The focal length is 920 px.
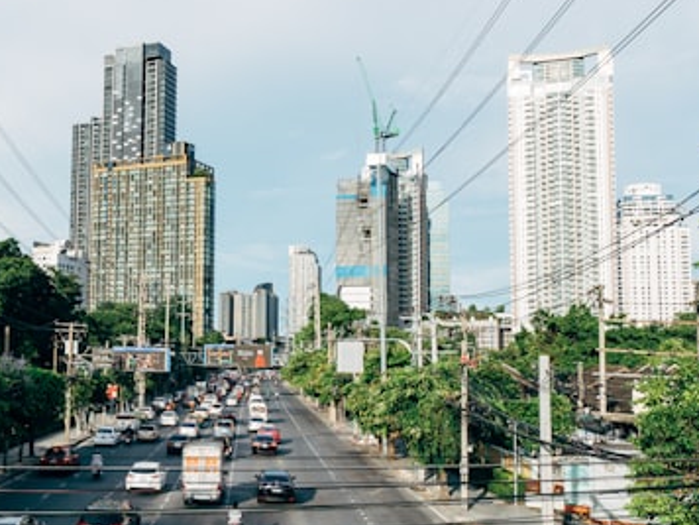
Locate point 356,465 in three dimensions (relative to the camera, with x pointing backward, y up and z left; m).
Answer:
(-59.49, -12.91, -0.03)

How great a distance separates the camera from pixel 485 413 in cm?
4332

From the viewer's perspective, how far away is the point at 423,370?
48.6 m

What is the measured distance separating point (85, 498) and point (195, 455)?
290 inches

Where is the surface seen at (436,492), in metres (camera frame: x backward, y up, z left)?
(-49.33, -11.97, -4.12)

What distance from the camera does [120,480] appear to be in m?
48.5

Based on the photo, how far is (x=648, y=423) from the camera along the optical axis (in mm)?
20472

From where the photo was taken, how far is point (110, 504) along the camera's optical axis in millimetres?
40125

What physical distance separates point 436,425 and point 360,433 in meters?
35.8

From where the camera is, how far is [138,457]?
60315 mm

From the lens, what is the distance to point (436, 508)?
4573cm

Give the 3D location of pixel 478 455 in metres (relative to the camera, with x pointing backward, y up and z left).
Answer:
(-51.19, -10.32, -6.38)

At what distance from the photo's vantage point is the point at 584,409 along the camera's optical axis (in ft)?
152

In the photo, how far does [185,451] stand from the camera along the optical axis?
131 feet
